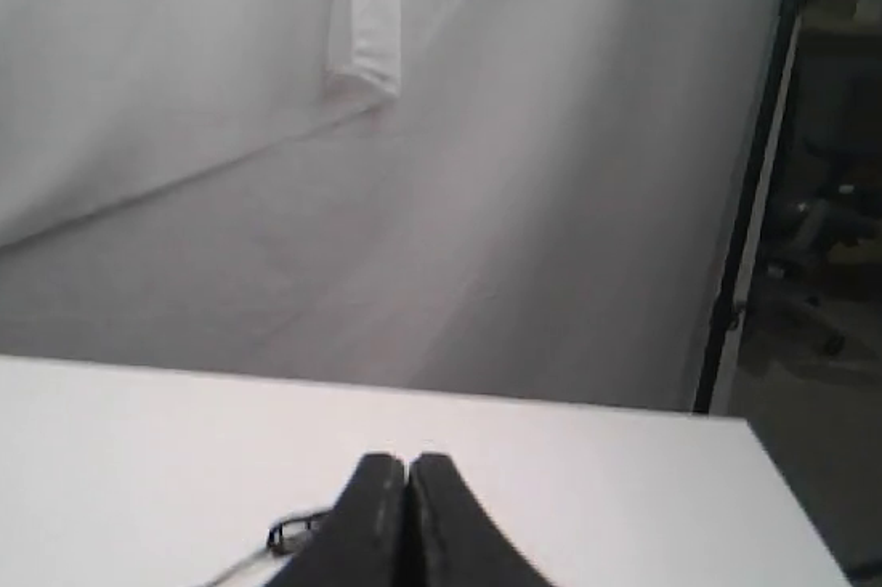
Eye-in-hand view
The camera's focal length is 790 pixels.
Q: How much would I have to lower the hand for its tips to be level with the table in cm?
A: about 27.7 centimetres
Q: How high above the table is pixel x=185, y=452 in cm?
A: about 0.0 centimetres
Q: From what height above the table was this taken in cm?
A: about 35.7 centimetres
